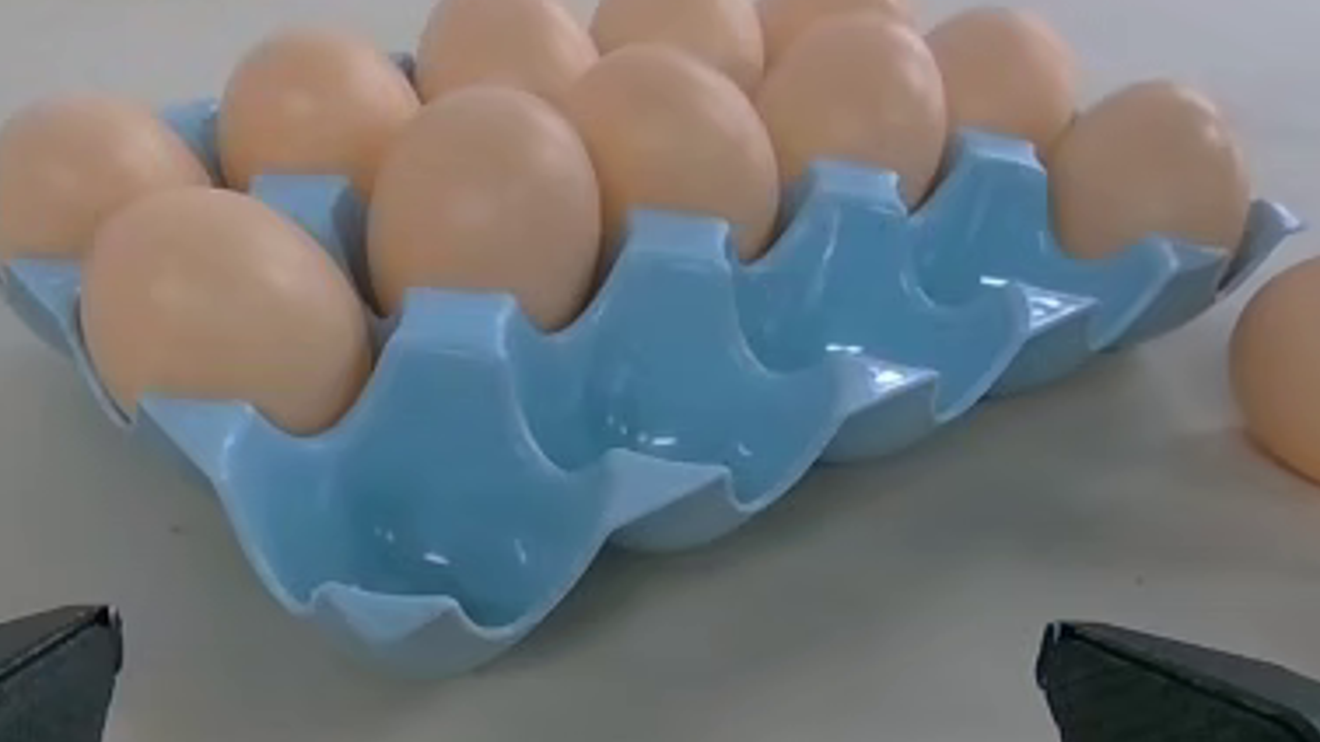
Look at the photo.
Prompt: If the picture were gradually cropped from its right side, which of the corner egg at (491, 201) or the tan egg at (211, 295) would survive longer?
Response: the tan egg

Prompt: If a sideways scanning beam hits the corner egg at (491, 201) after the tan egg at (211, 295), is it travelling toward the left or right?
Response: right

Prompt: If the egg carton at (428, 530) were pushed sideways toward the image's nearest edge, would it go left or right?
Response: left

